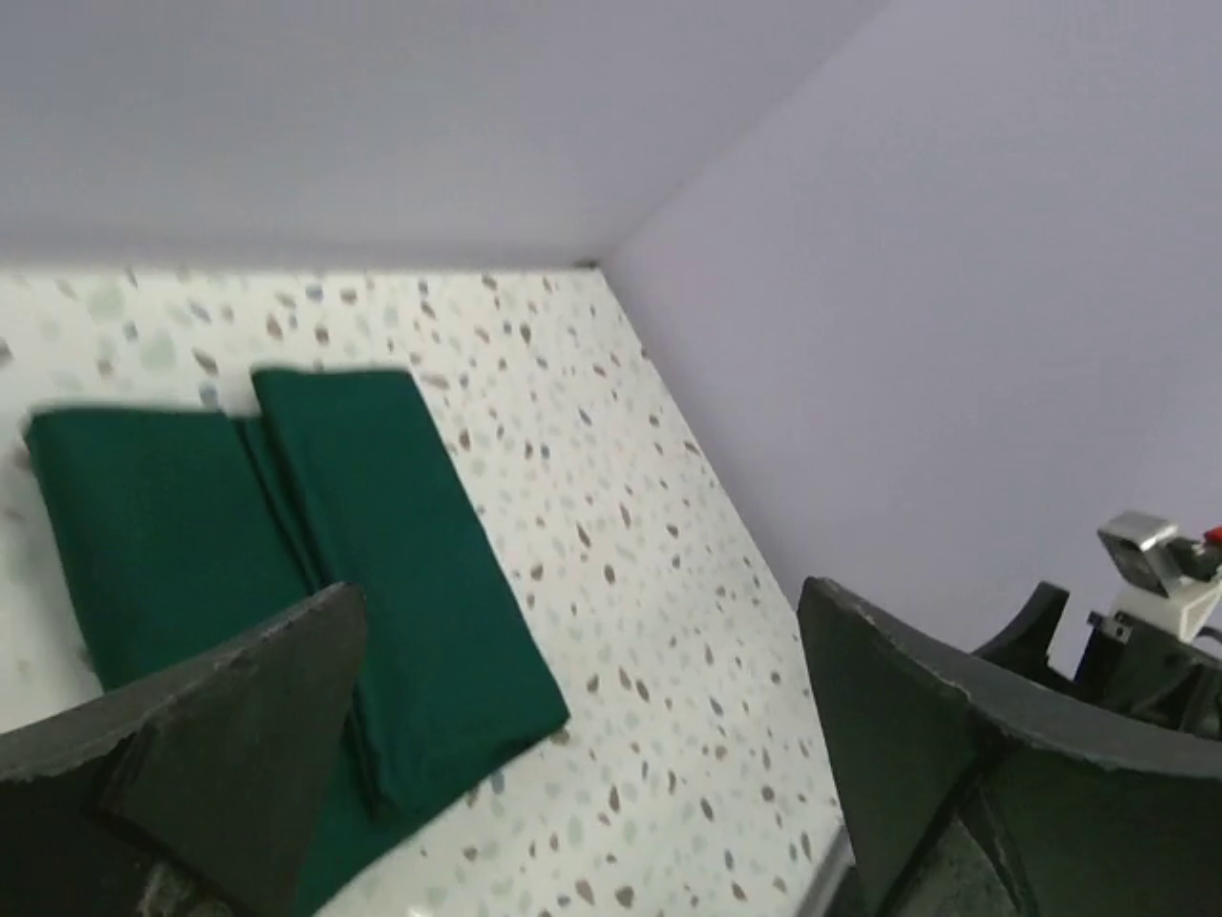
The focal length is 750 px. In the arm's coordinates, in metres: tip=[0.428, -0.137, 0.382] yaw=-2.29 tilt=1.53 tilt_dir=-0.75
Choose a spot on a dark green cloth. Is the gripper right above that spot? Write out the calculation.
Dark green cloth: pixel (197, 520)
Where the gripper would land: (109, 866)
Error right in the picture: about -0.029 m, after correcting for the viewing angle (in raw pixels, the point is right of the landing spot)
Error up in the picture: about 0.170 m
Picture right, in the arm's axes = (cos(yaw), sin(yaw)) = (cos(-2.29), sin(-2.29)) = (-0.659, -0.752)
Picture up, in the arm's axes = (-sin(yaw), cos(yaw)) = (0.752, -0.659)
Move = error right * picture right + error up * picture up = -0.029 * (-0.659, -0.752) + 0.170 * (0.752, -0.659) = (0.147, -0.090) m
Goal = tip + move = (0.428, -0.137) + (0.147, -0.090) = (0.575, -0.227) m
Length of the move = sqrt(0.147^2 + (-0.090)^2) = 0.172 m
Lined up (within 0.02 m)? 0.172 >= 0.02, so no
